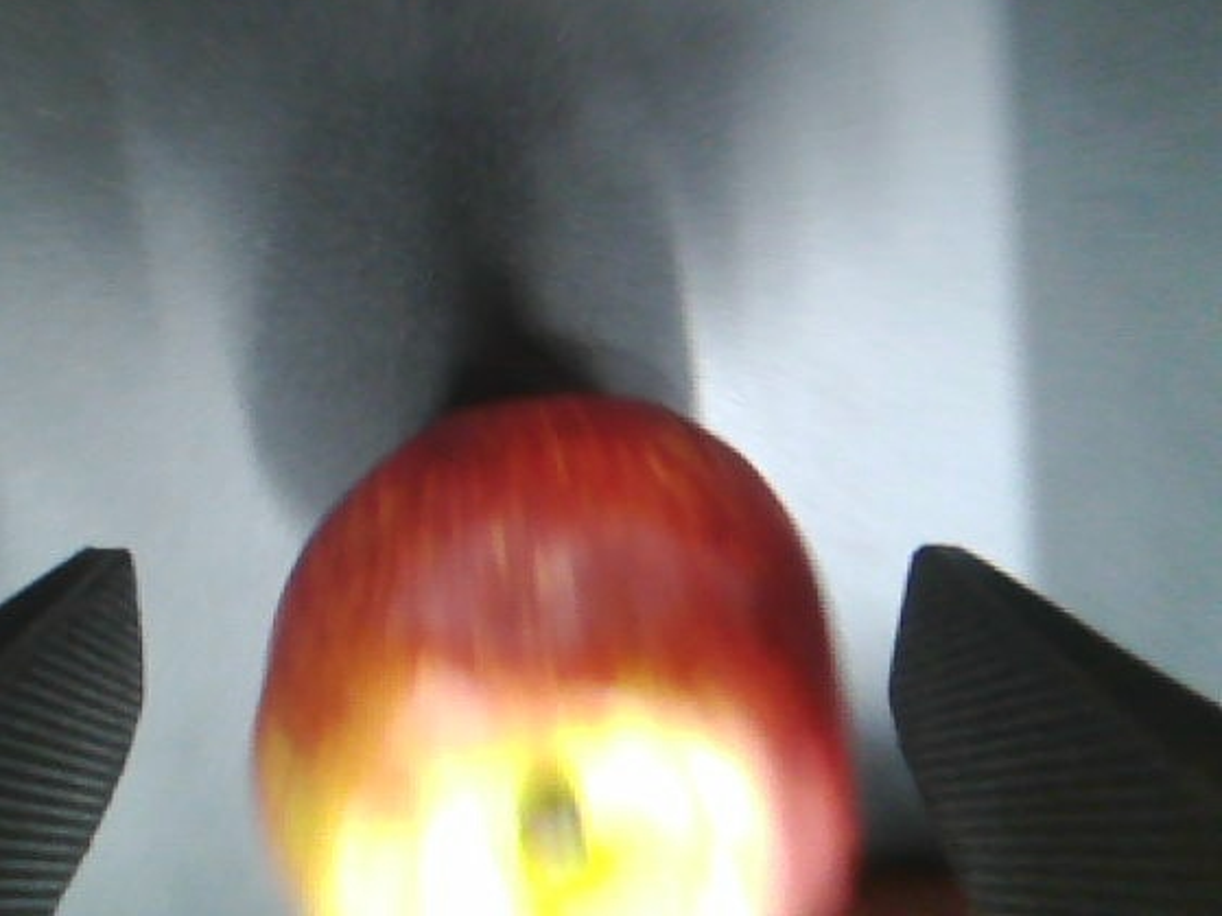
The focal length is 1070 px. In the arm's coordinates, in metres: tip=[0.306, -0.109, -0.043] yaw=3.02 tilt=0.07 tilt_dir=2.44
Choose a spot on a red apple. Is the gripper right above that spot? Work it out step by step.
Red apple: at (554, 696)
Spot straight below the gripper: (540, 630)
Gap right in the image ≈ -0.001 m
Gap up in the image ≈ 0.006 m (measured parallel to the ground, though from here the point appears below the landing spot)
Image right, in the arm's axes = (cos(yaw), sin(yaw)) = (cos(3.02), sin(3.02)) = (-0.993, 0.121)
Image up, in the arm's axes = (-sin(yaw), cos(yaw)) = (-0.121, -0.993)
Move = gap right · image right + gap up · image up = -0.001 · (-0.993, 0.121) + 0.006 · (-0.121, -0.993) = (0.000, -0.006) m
Target = tip + move = (0.306, -0.109) + (0.000, -0.006) = (0.306, -0.115) m
Length of the move = √(0.000² + (-0.006)²) = 0.006 m
Lined up (within 0.02 m)? 0.006 < 0.02, so yes
